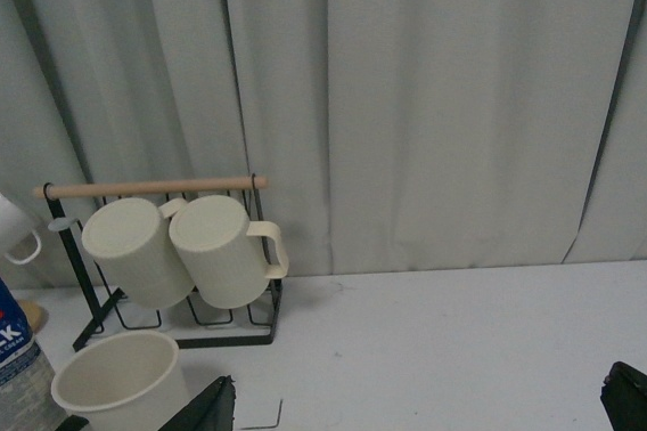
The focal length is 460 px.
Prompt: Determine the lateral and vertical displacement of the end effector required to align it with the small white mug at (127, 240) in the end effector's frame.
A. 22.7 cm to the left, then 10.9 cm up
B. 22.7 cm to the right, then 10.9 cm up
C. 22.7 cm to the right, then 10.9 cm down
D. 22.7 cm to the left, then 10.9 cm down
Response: D.

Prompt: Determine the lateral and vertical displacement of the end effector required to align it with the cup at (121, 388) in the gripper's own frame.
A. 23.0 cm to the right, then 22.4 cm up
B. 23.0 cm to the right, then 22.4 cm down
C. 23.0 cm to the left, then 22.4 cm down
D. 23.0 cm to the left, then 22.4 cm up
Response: C.

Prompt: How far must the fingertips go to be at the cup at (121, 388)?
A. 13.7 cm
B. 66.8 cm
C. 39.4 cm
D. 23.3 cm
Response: C.

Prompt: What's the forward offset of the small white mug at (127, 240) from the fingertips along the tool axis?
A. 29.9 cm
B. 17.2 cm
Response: A.

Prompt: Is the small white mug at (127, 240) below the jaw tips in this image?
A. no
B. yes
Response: A.

